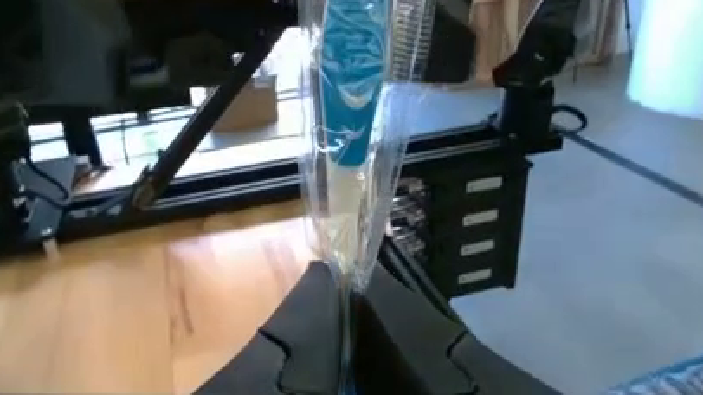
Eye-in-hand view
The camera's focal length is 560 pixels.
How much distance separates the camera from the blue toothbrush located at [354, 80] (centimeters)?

9.4 cm

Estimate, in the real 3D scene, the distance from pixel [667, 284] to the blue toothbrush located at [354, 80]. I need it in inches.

79.1 in

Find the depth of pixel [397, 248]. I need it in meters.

0.532 m

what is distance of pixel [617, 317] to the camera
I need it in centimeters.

169.5 cm

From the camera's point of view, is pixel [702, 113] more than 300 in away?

no

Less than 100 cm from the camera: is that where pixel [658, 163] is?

no

